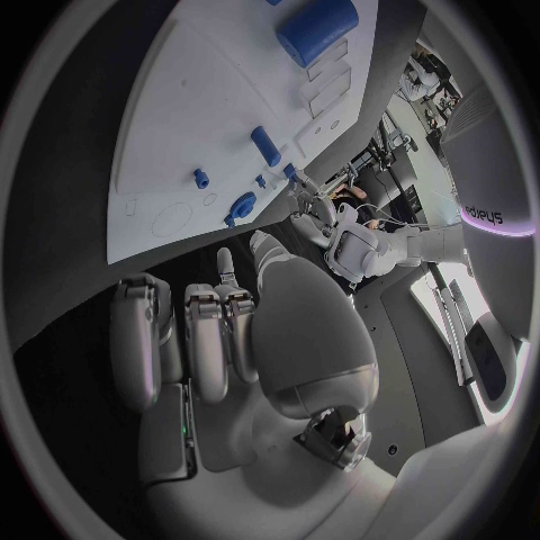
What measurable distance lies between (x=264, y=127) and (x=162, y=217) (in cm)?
15.4

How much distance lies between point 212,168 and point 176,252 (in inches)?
7.65

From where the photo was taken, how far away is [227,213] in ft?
0.984

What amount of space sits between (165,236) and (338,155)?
1.871ft

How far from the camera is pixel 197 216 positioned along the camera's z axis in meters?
0.228

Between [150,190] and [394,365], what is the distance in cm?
195.3

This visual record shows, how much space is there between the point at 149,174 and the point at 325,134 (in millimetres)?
310

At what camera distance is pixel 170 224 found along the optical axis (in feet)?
0.619

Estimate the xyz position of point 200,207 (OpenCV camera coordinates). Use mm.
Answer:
(-102, -77, 214)

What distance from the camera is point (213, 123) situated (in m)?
0.099

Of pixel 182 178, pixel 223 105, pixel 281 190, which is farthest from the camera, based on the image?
pixel 281 190

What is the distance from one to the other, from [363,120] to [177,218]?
0.513 m

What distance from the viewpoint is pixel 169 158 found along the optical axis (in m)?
0.096

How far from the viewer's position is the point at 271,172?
264mm

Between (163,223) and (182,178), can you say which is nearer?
(182,178)

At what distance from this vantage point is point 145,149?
7.3 centimetres

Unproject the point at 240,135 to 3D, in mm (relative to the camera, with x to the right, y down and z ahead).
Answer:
(-27, -111, 131)

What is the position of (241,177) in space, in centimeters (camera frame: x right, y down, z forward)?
(-4.0, -11.7, 22.0)

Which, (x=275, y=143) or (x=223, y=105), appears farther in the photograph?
(x=275, y=143)

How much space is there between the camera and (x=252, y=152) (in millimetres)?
170

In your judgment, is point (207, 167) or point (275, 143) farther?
point (275, 143)

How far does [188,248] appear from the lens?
30.6 cm

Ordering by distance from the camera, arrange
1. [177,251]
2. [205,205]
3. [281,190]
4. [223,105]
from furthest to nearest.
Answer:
[281,190] > [177,251] > [205,205] > [223,105]
